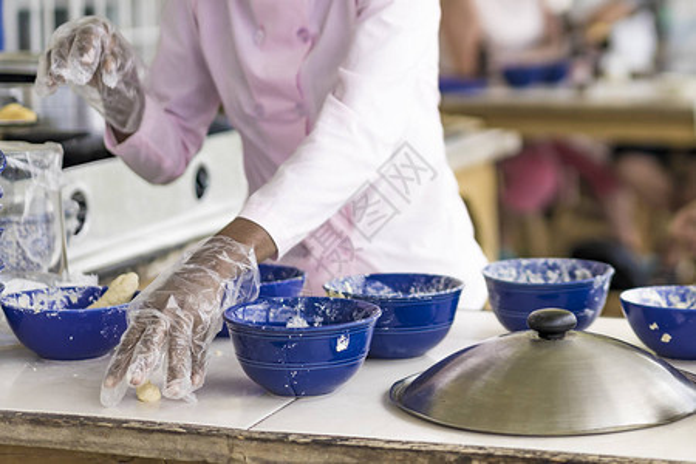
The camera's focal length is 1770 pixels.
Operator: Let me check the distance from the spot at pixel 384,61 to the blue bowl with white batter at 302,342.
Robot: About 0.5 metres apart.
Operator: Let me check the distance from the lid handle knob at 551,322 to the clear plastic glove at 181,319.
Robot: About 0.4 metres apart.
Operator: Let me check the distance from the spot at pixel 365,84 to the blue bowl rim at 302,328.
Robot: About 0.4 metres apart.
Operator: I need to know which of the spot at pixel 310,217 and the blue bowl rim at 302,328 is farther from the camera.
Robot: That would be the spot at pixel 310,217.
